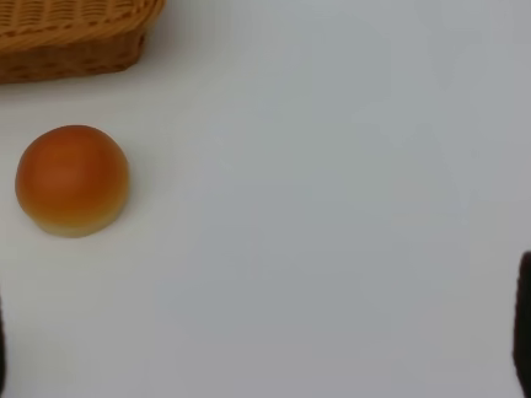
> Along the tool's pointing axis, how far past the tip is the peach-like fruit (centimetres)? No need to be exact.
28 centimetres.
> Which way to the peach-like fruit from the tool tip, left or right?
Left.
